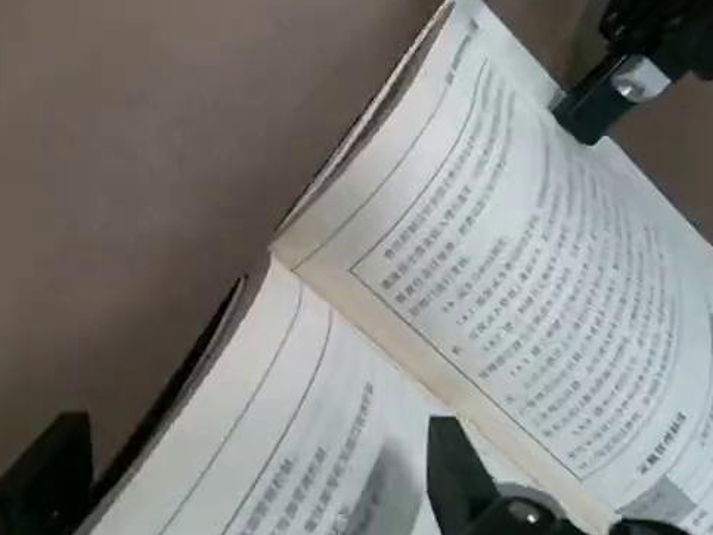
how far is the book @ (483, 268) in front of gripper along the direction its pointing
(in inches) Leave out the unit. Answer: 1.4
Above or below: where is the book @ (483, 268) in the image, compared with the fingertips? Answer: above
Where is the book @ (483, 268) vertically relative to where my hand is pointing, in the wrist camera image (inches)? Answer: up by 1.5
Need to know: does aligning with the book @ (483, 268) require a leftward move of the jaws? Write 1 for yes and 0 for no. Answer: 0
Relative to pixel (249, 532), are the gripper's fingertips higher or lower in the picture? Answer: higher
